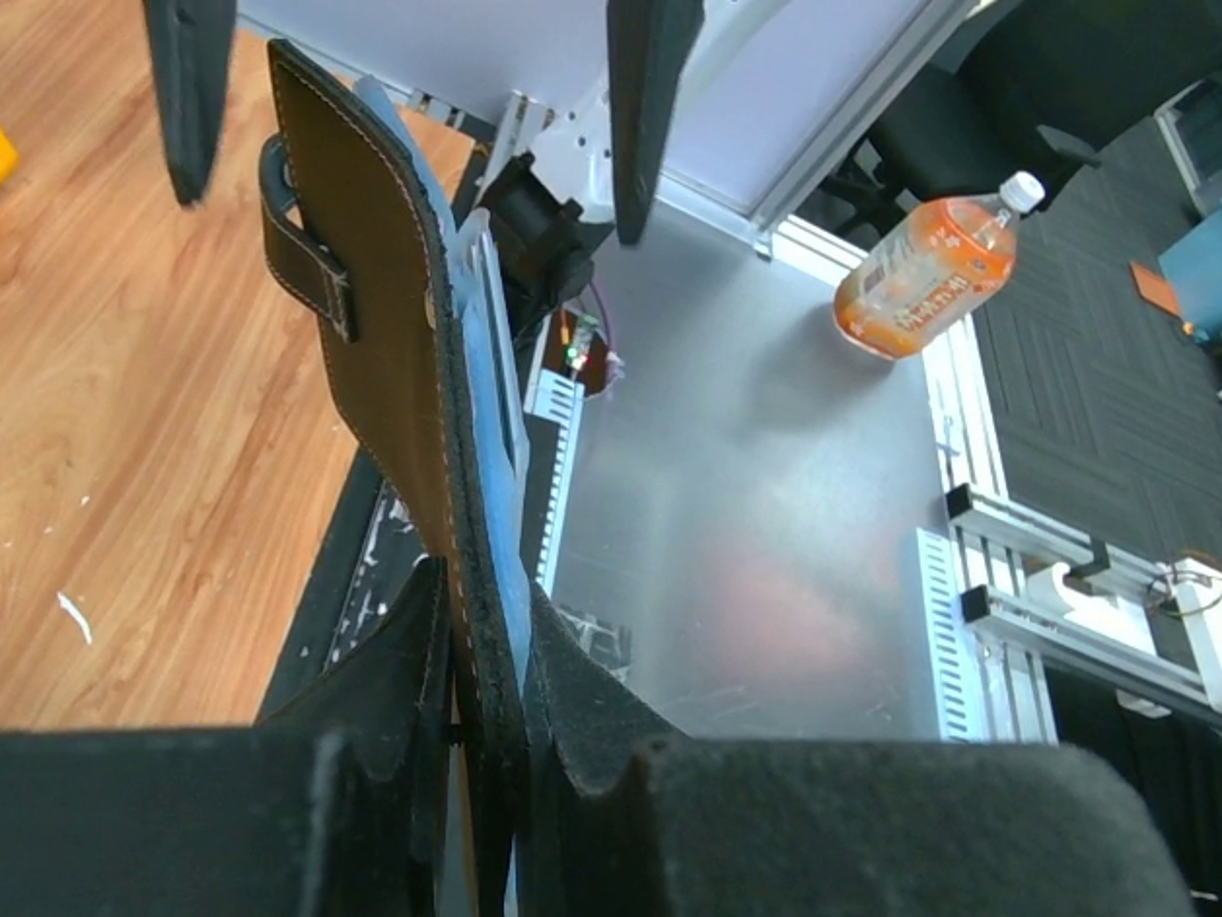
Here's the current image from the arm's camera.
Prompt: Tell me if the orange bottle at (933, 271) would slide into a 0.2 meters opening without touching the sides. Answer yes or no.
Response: yes

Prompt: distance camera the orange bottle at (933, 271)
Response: Roughly 0.767 meters.

